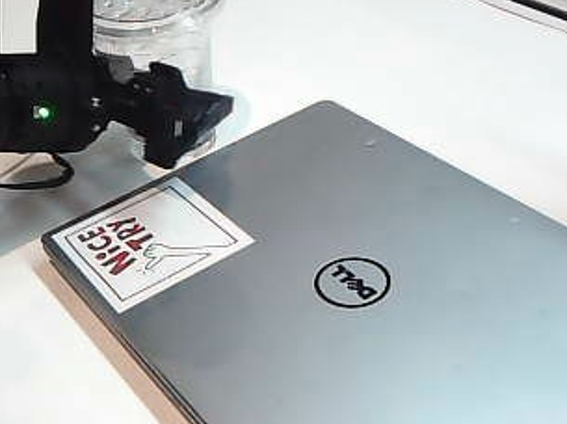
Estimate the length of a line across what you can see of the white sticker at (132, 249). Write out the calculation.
True size ≈ 9.0 cm
Edges: (85, 274), (214, 208)
Size in the image = √((214 − 85)² + (274 − 208)²) = 145 px
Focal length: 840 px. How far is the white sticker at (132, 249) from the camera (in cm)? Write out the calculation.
Depth = focal length × true size ÷ size in the image = 840 × 9.0 ÷ 145 = 52.1 cm
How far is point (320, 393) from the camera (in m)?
0.402
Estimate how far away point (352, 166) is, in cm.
53.5
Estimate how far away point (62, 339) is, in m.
0.475
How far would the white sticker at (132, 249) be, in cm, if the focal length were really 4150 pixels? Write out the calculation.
Depth = focal length × true size ÷ size in the image = 4150 × 9.0 ÷ 145 = 257.6 cm
